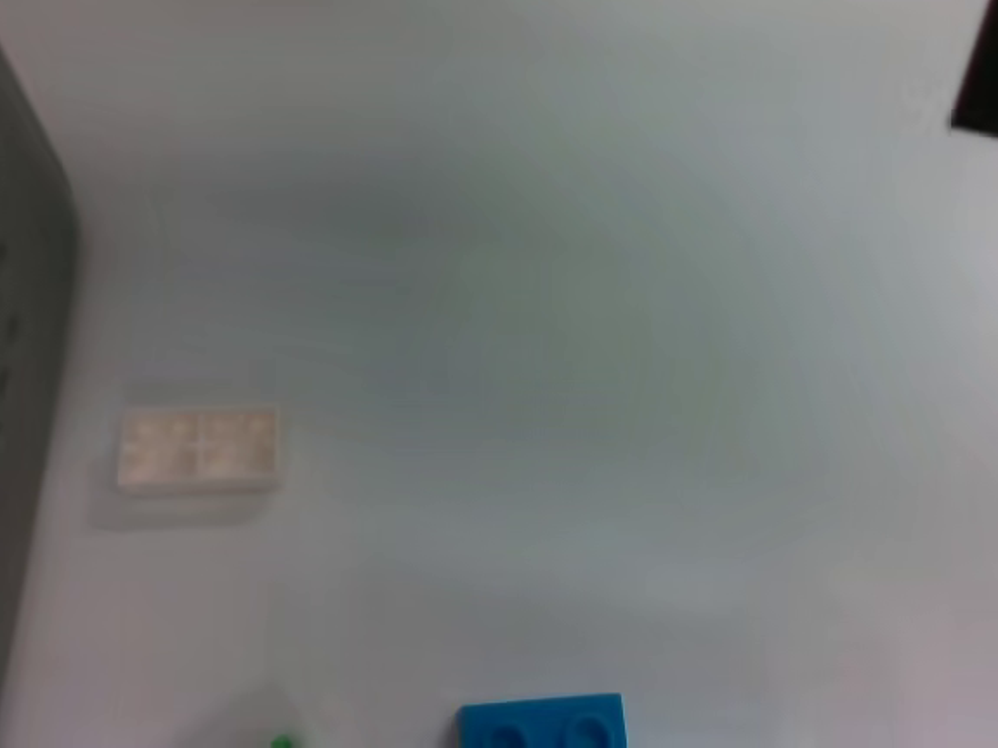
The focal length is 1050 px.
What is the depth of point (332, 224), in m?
0.25
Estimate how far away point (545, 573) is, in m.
0.22
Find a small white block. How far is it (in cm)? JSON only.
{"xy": [177, 452], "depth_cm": 21.4}
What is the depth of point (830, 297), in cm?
24.6
